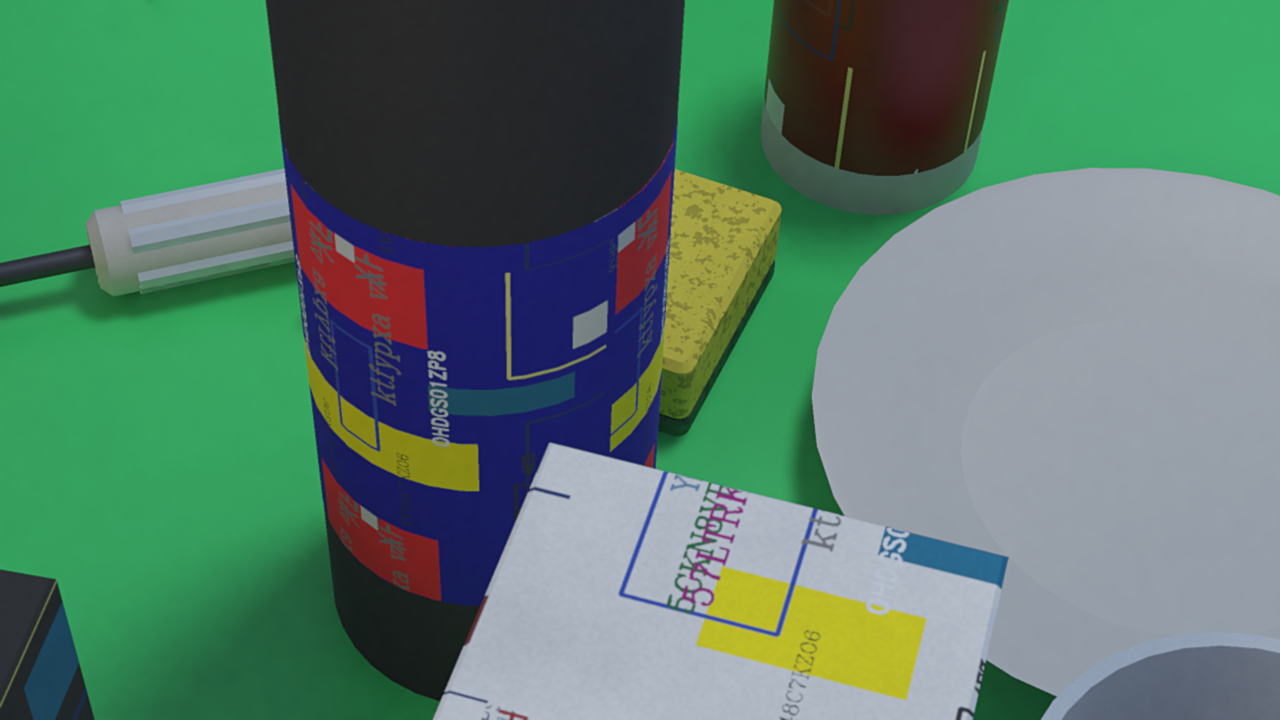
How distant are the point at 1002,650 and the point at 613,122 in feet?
0.579

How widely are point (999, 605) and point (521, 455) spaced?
0.450ft

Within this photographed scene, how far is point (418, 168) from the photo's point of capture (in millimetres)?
384

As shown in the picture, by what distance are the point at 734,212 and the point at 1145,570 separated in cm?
14.0

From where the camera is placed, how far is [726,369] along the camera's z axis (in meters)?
0.581

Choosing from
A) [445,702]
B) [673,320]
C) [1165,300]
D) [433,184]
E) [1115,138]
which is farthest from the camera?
[1115,138]

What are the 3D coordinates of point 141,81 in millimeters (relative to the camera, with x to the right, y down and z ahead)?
(-146, -82, 649)

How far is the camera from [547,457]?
0.316 m

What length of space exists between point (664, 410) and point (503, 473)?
118 millimetres

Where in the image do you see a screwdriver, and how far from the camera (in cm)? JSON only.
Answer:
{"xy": [176, 238], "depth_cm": 57.6}

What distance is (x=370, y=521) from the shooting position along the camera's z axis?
470 mm

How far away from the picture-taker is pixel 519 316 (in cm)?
41.2

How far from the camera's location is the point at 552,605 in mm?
299

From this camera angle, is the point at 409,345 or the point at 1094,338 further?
the point at 1094,338

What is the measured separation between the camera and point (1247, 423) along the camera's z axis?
57.0 cm

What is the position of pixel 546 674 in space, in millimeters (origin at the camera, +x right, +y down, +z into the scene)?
(-12, 41, 292)

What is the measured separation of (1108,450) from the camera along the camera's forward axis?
56.2 centimetres

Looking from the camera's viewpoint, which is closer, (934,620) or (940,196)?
(934,620)
